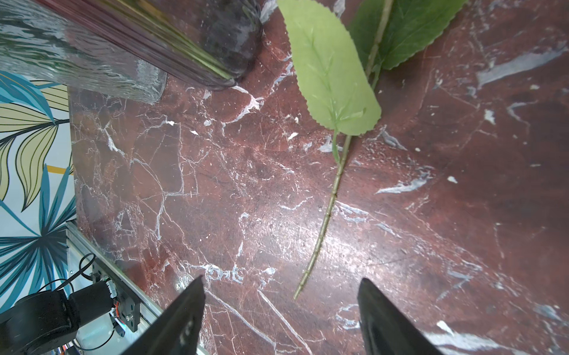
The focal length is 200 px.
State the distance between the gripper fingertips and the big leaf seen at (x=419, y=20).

around 165 millimeters

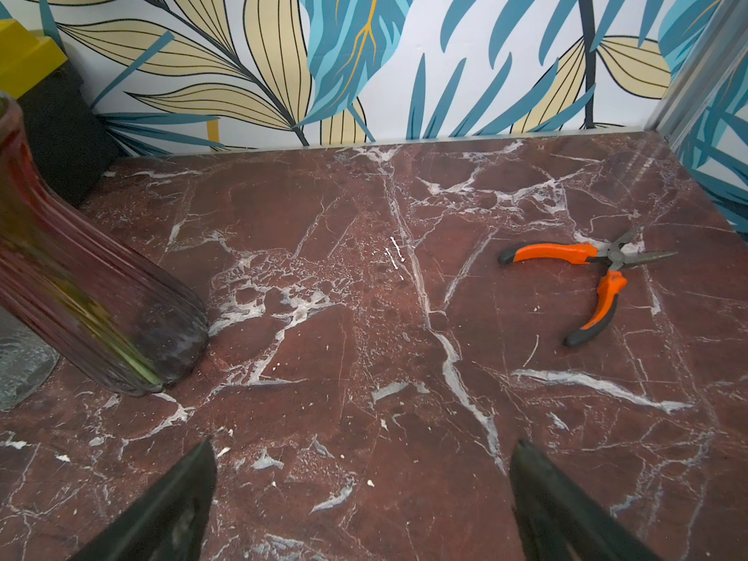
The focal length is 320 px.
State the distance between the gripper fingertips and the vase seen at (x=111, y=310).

around 223 millimeters

